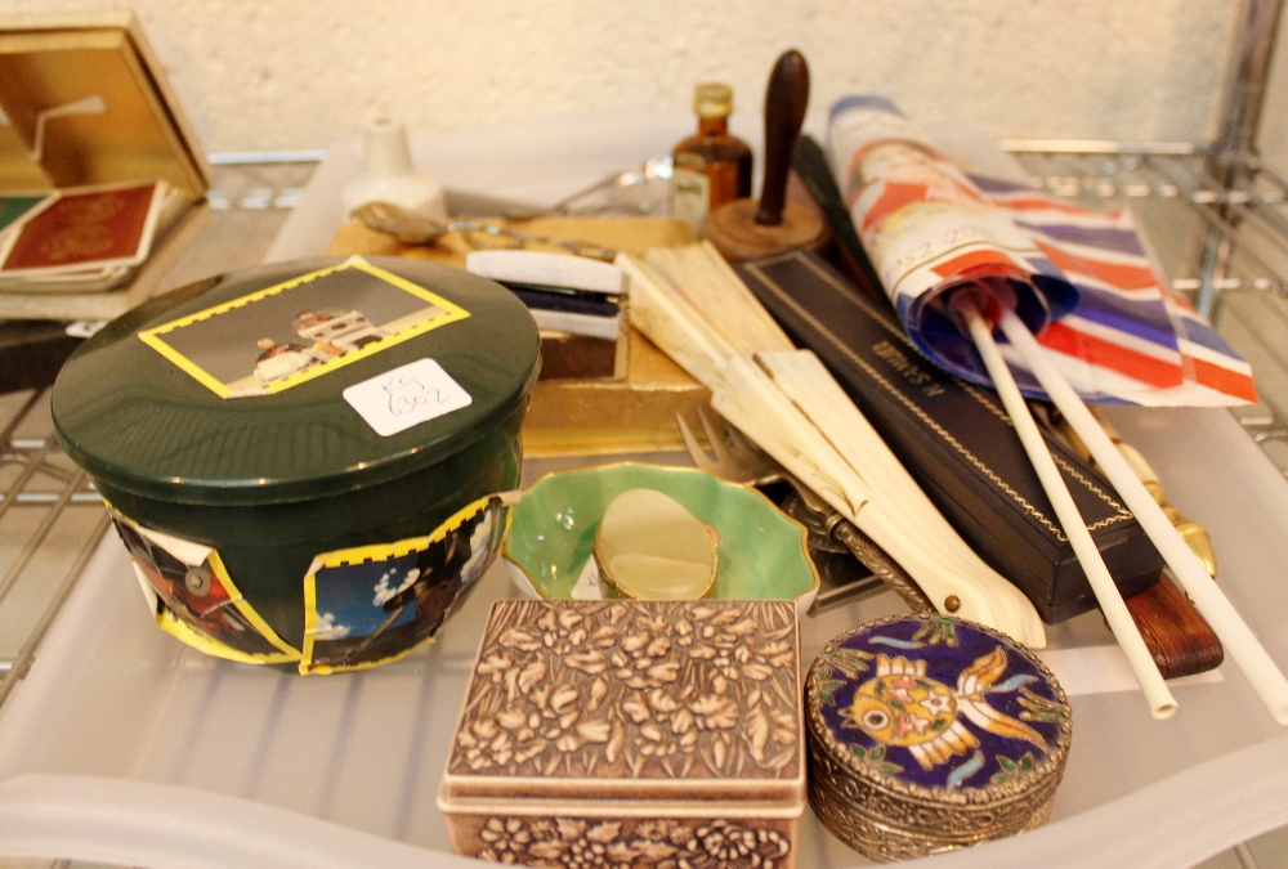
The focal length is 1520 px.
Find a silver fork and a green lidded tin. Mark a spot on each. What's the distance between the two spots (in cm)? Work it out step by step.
Silver fork: at (804, 511), depth ≈ 54.7 cm
Green lidded tin: at (305, 451), depth ≈ 42.8 cm
Offset across the image ≈ 15.5 cm
Depth offset = 54.7 - 42.8 = 11.9 cm
Straight-line distance = sqrt(offset across the image^2 + depth offset^2) = sqrt(15.5^2 + 11.9^2) = 19.5 cm
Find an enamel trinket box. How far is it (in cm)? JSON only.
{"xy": [931, 735], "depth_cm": 42.9}
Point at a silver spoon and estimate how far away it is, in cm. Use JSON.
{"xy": [439, 228], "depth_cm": 67.1}
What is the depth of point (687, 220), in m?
0.717
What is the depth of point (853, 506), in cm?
51.8
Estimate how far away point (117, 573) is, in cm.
51.8
